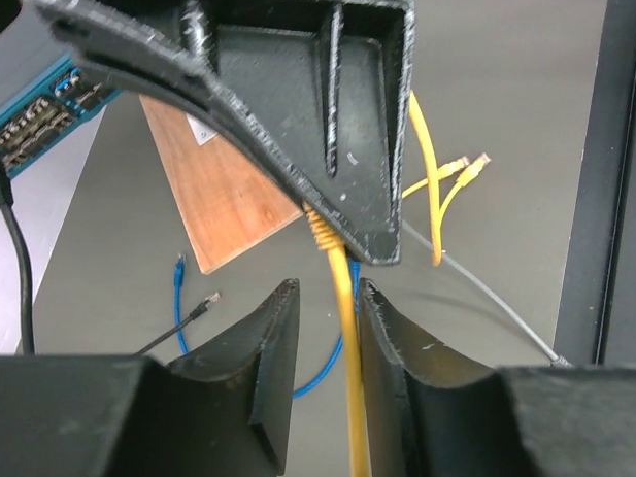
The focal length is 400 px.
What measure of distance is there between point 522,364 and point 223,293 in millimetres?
347

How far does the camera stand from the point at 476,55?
47.2 cm

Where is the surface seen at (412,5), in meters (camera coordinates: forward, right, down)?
(0.117, 0.028, -0.069)

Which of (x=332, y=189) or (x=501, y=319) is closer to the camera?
(x=332, y=189)

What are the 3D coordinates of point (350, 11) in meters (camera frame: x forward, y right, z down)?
(0.115, 0.009, -0.065)

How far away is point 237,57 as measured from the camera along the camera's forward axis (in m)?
0.119

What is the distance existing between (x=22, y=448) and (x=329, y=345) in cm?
43.4

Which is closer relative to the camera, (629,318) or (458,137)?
(629,318)

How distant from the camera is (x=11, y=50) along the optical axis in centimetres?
25.5

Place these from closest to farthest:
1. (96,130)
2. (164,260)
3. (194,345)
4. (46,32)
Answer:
1. (46,32)
2. (194,345)
3. (164,260)
4. (96,130)

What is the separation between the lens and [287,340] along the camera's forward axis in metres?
0.105

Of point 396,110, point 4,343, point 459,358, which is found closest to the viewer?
point 459,358

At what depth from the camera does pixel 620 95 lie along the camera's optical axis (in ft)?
1.357

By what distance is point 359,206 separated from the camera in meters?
0.131

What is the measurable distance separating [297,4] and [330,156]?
4.3cm

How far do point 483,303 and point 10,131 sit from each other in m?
0.417

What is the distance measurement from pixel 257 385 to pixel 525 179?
0.431 metres

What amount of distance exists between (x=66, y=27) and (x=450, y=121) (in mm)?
430

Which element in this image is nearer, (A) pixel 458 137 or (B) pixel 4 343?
(A) pixel 458 137

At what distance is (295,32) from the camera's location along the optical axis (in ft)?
0.402

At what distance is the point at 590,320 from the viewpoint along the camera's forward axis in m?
0.375

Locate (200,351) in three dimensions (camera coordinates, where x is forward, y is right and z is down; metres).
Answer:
(0.084, -0.024, 0.024)

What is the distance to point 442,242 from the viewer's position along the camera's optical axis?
1.425 feet
